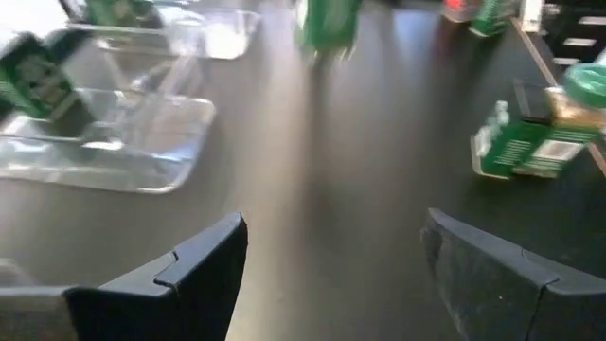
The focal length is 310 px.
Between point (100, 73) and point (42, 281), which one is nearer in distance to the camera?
point (42, 281)

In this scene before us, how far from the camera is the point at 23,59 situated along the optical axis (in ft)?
1.061

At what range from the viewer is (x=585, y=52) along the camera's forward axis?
61.3 centimetres

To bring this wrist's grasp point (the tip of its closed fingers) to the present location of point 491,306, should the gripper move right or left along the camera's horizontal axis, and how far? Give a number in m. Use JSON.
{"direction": "right", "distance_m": 0.034}

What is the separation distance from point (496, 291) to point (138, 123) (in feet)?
1.302

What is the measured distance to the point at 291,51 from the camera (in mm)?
465

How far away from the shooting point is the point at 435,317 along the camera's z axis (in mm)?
240

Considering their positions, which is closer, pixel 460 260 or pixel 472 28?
pixel 460 260

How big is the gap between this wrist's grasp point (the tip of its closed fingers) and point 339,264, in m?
0.169

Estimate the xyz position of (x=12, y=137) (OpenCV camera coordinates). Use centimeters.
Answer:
(-34.0, -4.2, 35.2)

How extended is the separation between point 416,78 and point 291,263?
312mm

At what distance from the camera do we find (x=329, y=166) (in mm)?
331

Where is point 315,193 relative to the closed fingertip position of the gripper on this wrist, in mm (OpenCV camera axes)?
(0, 1, 201)

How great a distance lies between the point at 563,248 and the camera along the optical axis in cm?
27.4

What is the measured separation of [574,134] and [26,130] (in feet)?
1.884

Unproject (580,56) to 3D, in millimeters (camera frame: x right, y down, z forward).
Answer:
(563, -241, 621)

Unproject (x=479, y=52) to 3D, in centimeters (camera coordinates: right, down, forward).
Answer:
(26.5, -18.5, 46.3)

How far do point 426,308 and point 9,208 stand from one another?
0.400m

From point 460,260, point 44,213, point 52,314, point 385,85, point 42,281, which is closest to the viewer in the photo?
point 52,314

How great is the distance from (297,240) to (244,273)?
54 mm

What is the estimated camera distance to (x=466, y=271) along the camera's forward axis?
81mm

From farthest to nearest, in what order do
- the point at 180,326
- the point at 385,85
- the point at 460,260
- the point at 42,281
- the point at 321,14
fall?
the point at 385,85 → the point at 42,281 → the point at 321,14 → the point at 460,260 → the point at 180,326

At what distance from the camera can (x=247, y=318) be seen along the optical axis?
9.45 inches

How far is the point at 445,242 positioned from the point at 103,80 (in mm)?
488

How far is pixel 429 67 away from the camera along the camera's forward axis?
1.443 feet

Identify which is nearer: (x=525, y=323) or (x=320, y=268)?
(x=525, y=323)

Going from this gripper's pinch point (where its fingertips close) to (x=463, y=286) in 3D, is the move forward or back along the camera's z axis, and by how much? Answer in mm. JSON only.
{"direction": "back", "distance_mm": 27}
